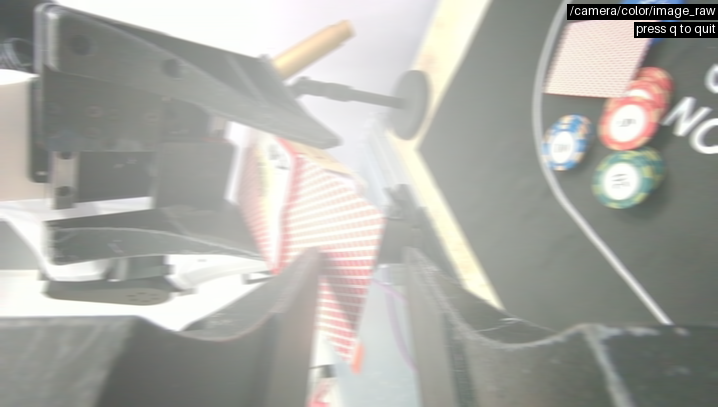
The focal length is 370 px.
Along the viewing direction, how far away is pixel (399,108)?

23.4 inches.

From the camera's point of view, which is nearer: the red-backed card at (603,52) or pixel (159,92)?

Pixel (159,92).

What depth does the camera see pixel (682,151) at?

9.8 inches.

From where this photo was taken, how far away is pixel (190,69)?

6.3 inches.

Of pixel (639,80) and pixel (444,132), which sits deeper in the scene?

Pixel (444,132).

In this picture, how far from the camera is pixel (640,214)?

10.6 inches.

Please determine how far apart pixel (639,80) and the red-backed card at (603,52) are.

1.8 inches.

